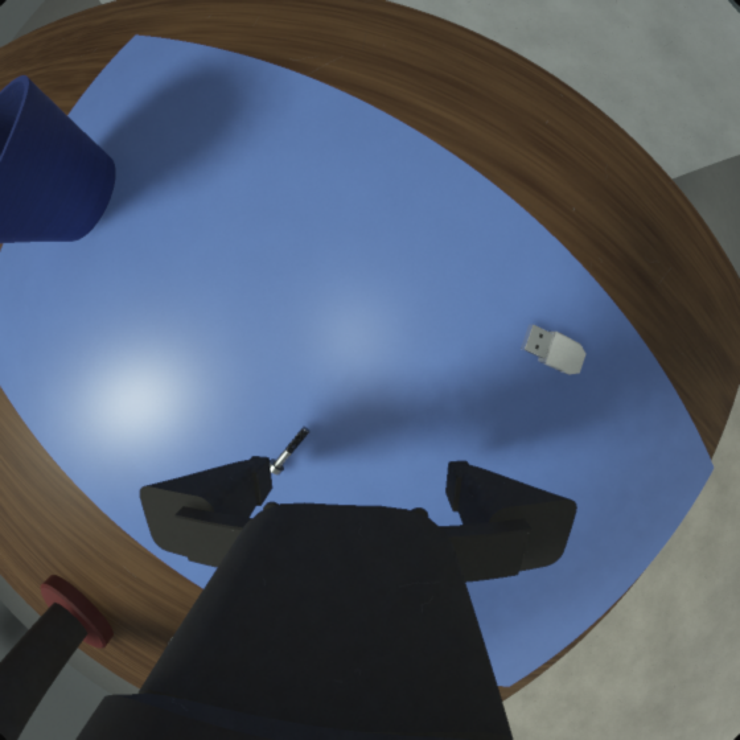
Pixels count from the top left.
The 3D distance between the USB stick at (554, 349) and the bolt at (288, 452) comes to 0.126 m.
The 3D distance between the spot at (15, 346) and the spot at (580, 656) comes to 0.747 m.
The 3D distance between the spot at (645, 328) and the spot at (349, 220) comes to 0.171 m.
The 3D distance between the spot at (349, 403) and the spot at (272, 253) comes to 0.073 m.
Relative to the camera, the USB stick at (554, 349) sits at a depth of 0.128 m.
